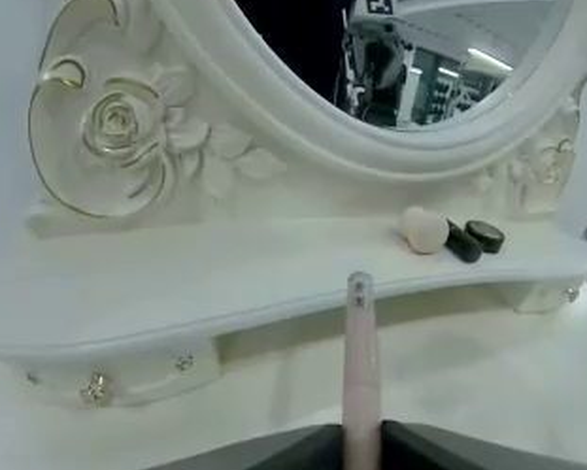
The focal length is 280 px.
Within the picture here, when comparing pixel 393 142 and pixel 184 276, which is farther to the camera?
pixel 393 142

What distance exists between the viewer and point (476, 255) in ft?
0.80

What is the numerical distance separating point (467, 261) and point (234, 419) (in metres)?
0.26

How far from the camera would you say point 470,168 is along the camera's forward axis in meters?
0.29

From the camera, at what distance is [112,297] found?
0.19m

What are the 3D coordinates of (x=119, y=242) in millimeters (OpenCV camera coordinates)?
(-156, 3, 248)

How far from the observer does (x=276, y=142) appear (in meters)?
0.25

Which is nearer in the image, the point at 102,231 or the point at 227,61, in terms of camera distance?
the point at 227,61

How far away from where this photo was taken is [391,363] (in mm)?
250

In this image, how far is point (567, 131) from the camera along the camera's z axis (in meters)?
0.30

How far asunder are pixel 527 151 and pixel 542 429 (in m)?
0.35

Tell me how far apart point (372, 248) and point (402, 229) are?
0.116ft

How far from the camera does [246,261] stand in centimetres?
23.1

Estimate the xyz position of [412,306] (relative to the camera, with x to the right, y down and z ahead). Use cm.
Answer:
(14.4, 8.6, 31.8)

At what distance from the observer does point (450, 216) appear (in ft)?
1.12

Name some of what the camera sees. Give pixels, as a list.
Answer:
- stick (359,372)

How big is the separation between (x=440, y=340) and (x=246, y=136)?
0.29m
